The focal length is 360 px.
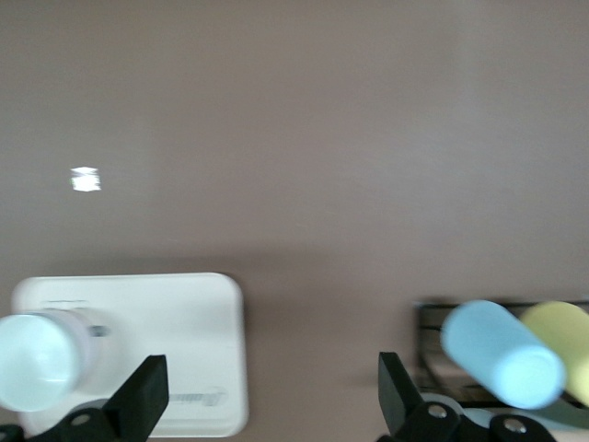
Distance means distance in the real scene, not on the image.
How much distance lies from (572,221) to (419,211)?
0.189 metres

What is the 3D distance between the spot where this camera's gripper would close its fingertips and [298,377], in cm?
33.3

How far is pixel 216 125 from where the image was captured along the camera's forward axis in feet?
1.505

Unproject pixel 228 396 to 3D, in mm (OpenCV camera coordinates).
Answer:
(-92, 228, 473)

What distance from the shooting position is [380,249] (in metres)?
0.453

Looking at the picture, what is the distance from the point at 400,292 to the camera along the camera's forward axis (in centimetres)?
45.4

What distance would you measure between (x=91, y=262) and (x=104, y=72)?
0.254 meters

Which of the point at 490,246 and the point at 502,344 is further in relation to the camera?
the point at 490,246

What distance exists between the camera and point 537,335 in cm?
33.7

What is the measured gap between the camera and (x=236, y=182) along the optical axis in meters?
0.461

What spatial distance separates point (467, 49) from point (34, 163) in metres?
0.582

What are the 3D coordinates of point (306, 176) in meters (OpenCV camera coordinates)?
(0.011, -0.062, 0.455)

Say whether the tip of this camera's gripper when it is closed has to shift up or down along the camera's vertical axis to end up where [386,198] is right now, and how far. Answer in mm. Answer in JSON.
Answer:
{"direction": "up", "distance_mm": 96}

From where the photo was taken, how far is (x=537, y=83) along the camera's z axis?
1.413ft

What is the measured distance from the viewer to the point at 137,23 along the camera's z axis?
18.09 inches

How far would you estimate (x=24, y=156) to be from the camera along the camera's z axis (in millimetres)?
478

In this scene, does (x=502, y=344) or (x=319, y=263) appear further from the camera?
(x=319, y=263)

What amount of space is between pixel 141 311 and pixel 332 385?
0.893 feet

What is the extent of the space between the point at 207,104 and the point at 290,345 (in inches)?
13.03

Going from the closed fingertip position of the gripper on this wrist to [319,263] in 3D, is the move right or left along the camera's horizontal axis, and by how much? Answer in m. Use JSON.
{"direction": "right", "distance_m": 0.039}

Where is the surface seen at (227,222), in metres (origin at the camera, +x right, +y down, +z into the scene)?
(-0.090, -0.003, 0.464)

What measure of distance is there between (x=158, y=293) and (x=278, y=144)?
0.252 metres

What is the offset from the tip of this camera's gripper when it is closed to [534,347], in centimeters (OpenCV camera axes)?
(20.4, 3.8, 12.5)

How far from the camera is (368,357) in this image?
460 mm
